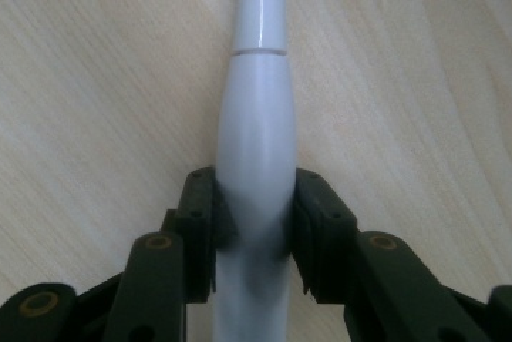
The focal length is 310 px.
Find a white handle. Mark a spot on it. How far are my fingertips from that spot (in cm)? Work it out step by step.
Where the fingertips would meet: at (247, 188), depth ≈ 11.2 cm
White handle: at (256, 143), depth ≈ 7.7 cm
Ahead = object depth - fingertip depth = 7.7 - 11.2 = -3.5 cm
Right of the fingertips ≈ 0.0 cm
Down from the fingertips ≈ -1.3 cm
Total distance = √(ahead² + right² + down²) = √((-3.5)² + 0.0² + (-1.3)²) = 3.7 cm
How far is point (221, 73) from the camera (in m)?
0.10
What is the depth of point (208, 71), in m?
0.10
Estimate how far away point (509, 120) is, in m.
0.11
